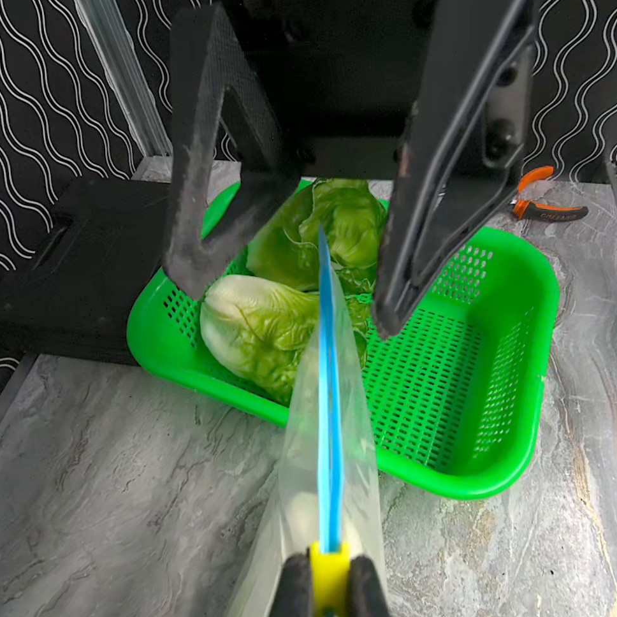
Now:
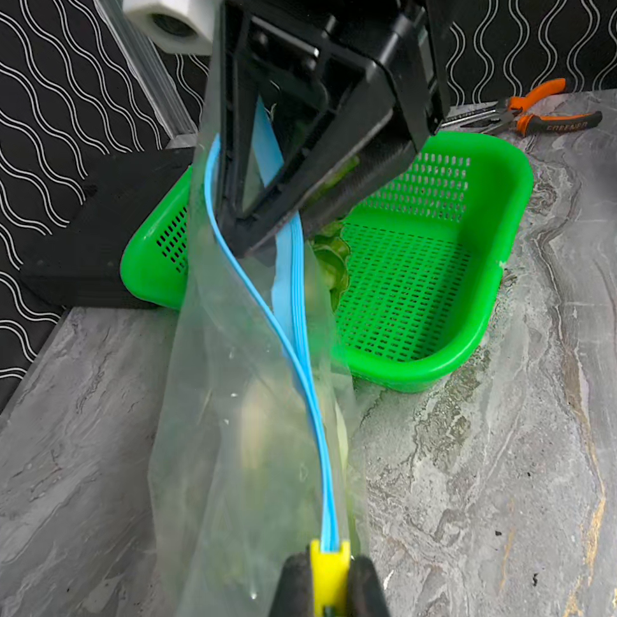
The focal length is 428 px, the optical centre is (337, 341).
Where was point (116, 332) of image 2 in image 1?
[99, 391]
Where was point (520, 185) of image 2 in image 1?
[548, 295]
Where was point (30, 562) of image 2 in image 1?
out of view
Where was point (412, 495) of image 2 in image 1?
[446, 594]
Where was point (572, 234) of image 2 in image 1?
[569, 326]
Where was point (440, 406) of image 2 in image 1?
hidden
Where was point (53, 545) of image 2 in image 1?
out of view
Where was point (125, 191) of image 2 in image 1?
[111, 228]
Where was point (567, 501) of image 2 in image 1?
[587, 600]
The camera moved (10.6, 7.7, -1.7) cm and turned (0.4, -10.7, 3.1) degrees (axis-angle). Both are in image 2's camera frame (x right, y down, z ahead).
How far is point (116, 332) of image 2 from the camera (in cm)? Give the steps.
In image 1: (99, 391)
Lens distortion: small
Without the rotation = (99, 391) rotated by (-0.4, 10.7, -3.1) degrees = (197, 400)
Parallax in x = 197 - 116 = 81 px
Pixels from centre = 197 - 337 = -140 px
Depth = (focal length * move right - pixels from centre * move ahead) / parallax = (428 * 10.6 - (-140) * (-1.7)) / 81 = (4536.8 - 238) / 81 = 4298.8 / 81 = 53.1 cm
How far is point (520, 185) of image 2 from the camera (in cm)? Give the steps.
In image 1: (548, 295)
Lens distortion: small, but non-square pixels can throw off triangulation
Estimated depth: about 37.5 cm
